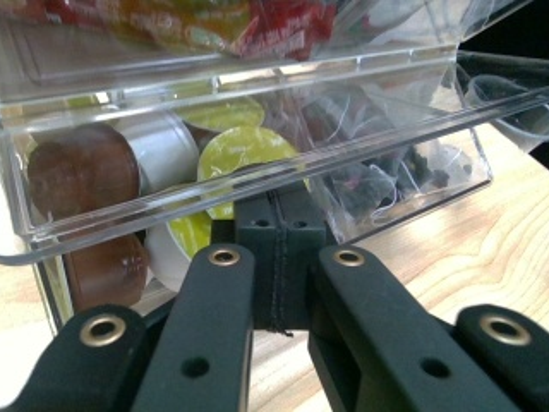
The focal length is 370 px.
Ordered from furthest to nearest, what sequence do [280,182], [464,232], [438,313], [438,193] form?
1. [464,232]
2. [438,313]
3. [438,193]
4. [280,182]

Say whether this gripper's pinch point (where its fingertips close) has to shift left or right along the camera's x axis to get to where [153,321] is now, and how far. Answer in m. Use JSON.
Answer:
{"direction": "left", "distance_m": 0.021}

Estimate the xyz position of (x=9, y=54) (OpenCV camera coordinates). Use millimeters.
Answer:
(-87, -50, 114)

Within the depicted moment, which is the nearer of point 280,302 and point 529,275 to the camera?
point 280,302

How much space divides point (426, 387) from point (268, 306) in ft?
0.15

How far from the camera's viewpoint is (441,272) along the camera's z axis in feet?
0.97

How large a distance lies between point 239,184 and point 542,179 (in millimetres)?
417

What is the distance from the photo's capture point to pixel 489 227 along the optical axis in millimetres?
343

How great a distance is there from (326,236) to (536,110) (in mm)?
295

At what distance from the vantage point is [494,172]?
15.63 inches

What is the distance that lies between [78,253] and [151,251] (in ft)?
0.12

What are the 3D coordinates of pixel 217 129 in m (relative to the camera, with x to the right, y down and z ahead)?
(-0.028, -0.037, 0.178)

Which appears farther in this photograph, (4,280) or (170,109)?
(4,280)

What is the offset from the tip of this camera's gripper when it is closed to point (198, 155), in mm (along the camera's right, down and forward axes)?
(-37, -33, 67)

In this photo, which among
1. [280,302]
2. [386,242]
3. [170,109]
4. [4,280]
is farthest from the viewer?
[386,242]

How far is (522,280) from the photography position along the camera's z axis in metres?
0.31

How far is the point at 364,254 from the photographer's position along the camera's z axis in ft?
0.27

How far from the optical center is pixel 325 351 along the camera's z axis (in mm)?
78

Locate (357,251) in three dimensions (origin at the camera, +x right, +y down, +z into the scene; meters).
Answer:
(0.018, 0.010, 0.083)

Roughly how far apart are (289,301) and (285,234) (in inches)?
0.65

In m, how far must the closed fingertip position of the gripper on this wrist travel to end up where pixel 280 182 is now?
0.01

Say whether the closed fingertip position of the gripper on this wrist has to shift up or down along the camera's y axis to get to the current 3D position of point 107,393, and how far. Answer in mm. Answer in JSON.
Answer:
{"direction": "down", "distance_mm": 17}

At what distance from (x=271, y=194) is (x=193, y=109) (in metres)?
0.09

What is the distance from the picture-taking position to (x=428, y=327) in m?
0.06

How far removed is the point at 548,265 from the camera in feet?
1.09

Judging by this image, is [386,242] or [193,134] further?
[386,242]

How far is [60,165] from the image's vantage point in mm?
151
